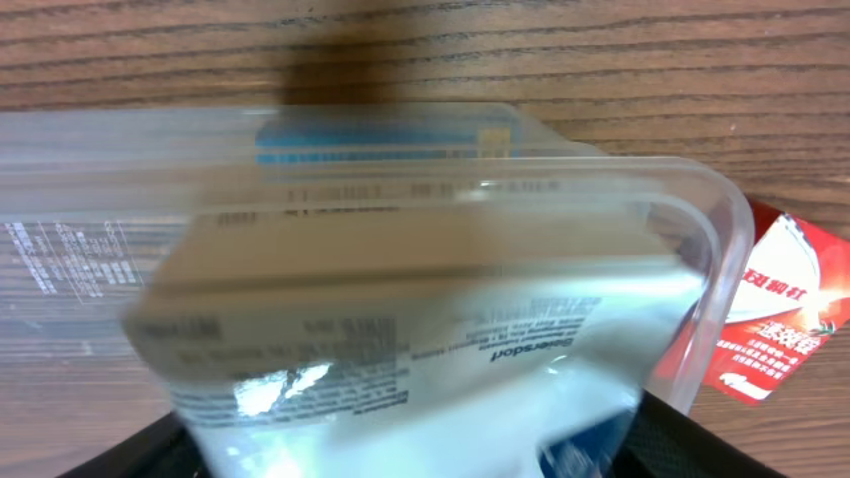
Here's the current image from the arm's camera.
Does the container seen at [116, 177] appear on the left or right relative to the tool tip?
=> left
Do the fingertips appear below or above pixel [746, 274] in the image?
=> below
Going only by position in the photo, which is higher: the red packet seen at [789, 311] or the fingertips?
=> the red packet seen at [789, 311]
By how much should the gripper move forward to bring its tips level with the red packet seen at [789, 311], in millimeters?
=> 85
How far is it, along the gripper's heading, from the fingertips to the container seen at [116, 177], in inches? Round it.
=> 3
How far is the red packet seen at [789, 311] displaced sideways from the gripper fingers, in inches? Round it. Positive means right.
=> 6
